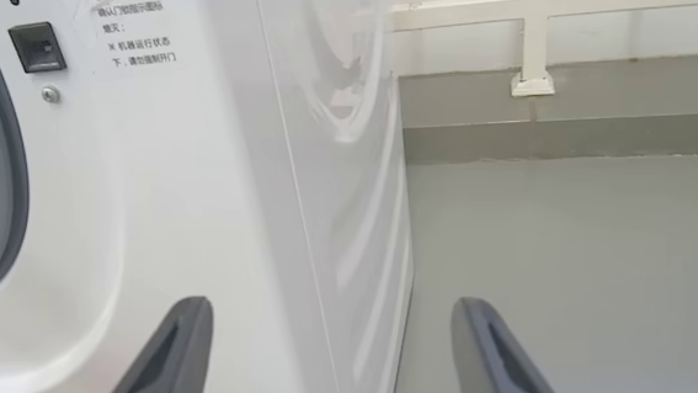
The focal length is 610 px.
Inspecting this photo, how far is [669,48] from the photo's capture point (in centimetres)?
107.3

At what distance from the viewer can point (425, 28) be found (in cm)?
100.7

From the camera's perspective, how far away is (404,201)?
67.8 centimetres

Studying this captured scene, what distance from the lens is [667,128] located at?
0.945m

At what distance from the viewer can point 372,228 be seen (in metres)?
0.509

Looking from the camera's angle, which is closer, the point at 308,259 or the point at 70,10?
the point at 70,10

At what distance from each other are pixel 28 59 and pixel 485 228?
702mm

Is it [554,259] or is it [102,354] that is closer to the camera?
[102,354]

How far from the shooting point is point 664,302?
27.75 inches

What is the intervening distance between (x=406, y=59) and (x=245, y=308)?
2.818ft

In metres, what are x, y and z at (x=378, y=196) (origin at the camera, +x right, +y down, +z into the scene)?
(0.025, 0.001, 0.532)

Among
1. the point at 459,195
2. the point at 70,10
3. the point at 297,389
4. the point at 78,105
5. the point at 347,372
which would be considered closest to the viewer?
the point at 70,10

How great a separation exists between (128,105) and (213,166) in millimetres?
43

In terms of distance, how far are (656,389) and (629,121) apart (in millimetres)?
476

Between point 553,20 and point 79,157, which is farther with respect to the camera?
point 553,20

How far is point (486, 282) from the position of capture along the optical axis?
0.770m

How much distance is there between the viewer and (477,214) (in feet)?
2.957

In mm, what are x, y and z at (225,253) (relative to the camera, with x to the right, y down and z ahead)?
(-59, 27, 283)

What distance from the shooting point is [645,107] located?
959 mm

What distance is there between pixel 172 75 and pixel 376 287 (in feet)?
1.057

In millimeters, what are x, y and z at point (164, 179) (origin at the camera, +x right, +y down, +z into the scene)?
(-83, -7, 267)

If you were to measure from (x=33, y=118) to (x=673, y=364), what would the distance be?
2.059 ft

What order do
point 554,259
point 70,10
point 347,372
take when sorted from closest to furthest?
point 70,10
point 347,372
point 554,259
